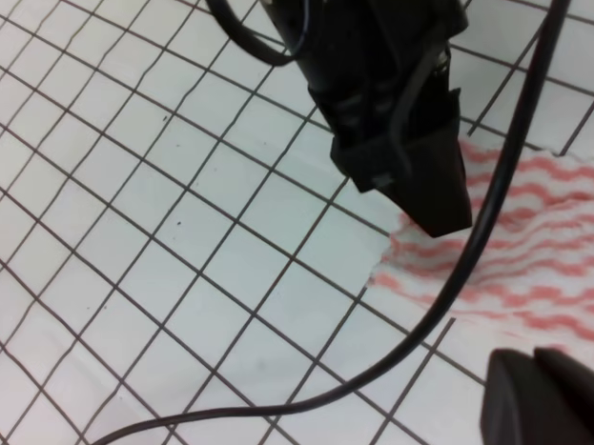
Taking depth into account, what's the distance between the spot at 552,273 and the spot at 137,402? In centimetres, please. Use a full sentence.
The segment joining the spot at 552,273 and the spot at 137,402 has a length of 23.5cm.
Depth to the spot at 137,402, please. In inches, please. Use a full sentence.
The camera sees the spot at 137,402 at a depth of 13.2in.
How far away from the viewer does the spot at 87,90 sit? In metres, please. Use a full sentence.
The estimated depth of the spot at 87,90 from the camera is 0.440m.
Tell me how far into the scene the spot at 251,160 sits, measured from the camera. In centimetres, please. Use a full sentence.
The spot at 251,160 sits 36.9cm from the camera.
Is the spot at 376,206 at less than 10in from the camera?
No
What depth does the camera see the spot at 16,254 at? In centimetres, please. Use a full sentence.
The distance between the lens and the spot at 16,254 is 40.9cm.
